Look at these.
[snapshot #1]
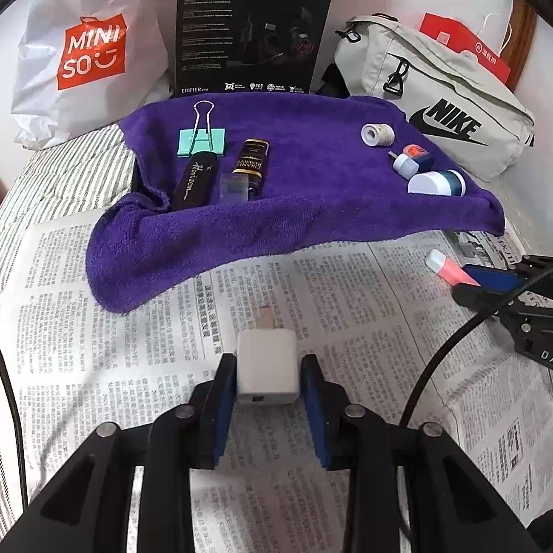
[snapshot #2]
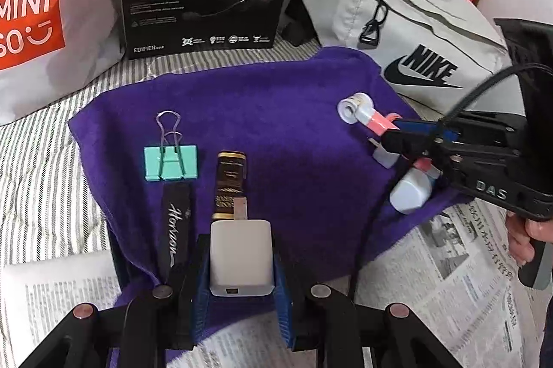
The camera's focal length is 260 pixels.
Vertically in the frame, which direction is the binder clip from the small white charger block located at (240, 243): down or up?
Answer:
Up.
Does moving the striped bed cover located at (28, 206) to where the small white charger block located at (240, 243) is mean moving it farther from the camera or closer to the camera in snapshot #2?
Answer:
Closer.
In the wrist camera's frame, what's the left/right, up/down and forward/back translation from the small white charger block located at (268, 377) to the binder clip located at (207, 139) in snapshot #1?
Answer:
Left: 54 mm, up: 172 mm, forward: 96 mm.
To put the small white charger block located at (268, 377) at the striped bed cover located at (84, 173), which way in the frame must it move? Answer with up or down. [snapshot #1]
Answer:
Up.
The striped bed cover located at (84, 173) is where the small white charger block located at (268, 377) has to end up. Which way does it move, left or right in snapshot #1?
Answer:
Left.
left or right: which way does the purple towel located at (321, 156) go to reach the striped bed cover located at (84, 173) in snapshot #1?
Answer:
Left.
